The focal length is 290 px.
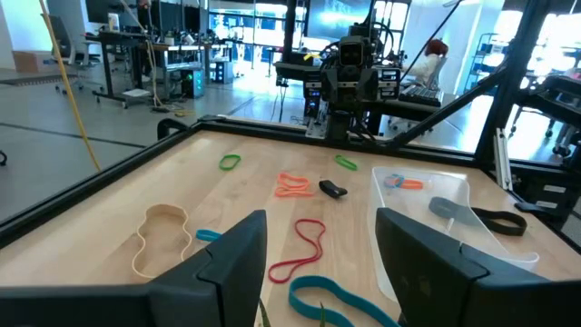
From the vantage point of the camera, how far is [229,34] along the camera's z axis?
4072mm

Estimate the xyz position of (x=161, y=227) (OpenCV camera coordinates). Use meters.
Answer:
(-0.175, 0.081, 0.389)

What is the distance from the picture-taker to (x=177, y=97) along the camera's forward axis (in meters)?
4.119

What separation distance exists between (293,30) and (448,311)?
1.353 metres

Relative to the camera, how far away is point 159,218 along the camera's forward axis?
0.406m

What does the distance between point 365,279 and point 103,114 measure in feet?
12.880

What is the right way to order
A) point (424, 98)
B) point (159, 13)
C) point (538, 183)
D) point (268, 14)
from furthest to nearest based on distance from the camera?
1. point (268, 14)
2. point (159, 13)
3. point (424, 98)
4. point (538, 183)

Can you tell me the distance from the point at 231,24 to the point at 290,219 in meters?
4.209

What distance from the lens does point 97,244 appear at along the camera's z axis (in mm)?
346

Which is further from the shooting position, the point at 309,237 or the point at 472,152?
the point at 472,152

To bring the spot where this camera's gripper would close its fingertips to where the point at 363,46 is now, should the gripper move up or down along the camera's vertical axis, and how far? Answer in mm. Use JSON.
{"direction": "up", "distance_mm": 246}

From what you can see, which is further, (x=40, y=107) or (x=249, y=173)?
(x=40, y=107)

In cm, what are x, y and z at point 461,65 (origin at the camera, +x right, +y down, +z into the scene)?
(179.9, -107.4, 311.0)

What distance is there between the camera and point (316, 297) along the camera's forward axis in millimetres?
307

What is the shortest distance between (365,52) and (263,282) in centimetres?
45.6

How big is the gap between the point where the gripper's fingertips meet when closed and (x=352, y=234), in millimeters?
326

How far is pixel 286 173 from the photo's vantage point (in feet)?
1.924

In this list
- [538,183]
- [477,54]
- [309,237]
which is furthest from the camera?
[477,54]

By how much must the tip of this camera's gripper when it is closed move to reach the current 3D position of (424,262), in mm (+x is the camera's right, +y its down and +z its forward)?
(23, 5, -36)

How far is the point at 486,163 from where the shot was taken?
2.350 ft

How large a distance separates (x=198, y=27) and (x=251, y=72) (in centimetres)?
87.9

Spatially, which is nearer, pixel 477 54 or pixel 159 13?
pixel 477 54

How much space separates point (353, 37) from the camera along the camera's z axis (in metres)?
0.574

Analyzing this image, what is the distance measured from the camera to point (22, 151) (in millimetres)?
2430

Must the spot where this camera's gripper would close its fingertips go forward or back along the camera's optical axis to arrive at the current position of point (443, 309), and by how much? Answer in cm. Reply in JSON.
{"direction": "back", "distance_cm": 4.3}

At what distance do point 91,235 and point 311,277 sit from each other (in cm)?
27.4

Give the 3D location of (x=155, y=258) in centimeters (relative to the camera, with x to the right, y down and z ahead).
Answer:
(-15.8, 10.5, 33.5)
